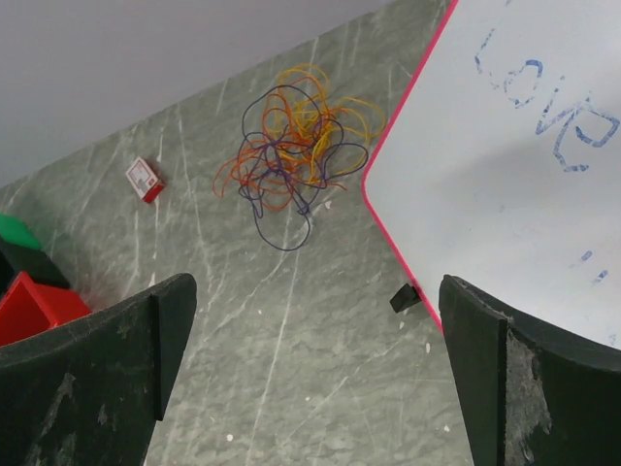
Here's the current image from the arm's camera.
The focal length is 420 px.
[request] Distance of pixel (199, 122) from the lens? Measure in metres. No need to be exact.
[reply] 0.62 metres
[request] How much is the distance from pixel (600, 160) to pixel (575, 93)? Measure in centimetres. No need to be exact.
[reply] 4 centimetres
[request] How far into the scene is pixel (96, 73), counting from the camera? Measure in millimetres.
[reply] 604 millimetres
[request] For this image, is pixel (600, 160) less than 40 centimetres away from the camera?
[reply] yep
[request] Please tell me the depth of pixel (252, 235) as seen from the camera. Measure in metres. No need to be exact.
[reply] 0.51 metres
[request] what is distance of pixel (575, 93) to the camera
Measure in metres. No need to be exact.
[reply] 0.23 metres
